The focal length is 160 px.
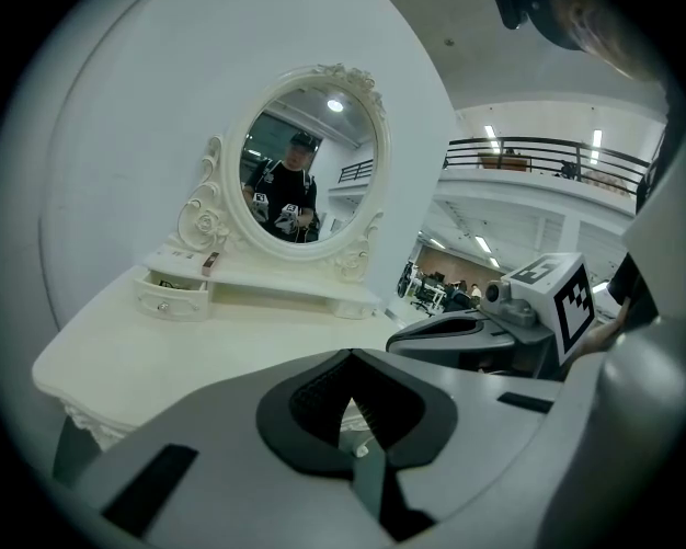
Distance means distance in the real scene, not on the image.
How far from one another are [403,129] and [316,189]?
46.4 centimetres

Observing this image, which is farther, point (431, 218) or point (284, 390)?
point (431, 218)

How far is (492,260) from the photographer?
3610mm

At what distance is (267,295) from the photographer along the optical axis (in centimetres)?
53.3

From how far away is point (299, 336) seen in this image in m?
0.41

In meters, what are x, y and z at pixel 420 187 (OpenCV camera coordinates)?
(0.382, -0.429, 0.717)

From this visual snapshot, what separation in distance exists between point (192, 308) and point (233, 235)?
0.784 feet

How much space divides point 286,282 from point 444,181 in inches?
129.80

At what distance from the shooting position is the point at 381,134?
1.615ft

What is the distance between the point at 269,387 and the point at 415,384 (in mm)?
65

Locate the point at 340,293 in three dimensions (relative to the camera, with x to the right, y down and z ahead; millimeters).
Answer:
(-10, 65, 568)

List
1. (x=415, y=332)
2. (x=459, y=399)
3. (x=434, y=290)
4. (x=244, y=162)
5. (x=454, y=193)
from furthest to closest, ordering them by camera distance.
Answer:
(x=434, y=290), (x=454, y=193), (x=244, y=162), (x=415, y=332), (x=459, y=399)

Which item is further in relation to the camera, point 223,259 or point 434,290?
point 434,290

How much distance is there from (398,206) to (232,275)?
677mm

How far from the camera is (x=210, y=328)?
11.89 inches

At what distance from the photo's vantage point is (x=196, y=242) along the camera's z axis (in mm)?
373

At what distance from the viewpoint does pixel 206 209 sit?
359mm

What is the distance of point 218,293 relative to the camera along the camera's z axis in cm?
42.1

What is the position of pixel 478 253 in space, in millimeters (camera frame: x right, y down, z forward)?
(3720, -561, 3778)

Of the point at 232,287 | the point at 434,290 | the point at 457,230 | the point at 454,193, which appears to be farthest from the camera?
the point at 434,290

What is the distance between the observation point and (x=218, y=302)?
0.39 meters

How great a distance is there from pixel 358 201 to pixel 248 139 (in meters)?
0.43

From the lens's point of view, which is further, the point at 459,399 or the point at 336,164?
the point at 336,164
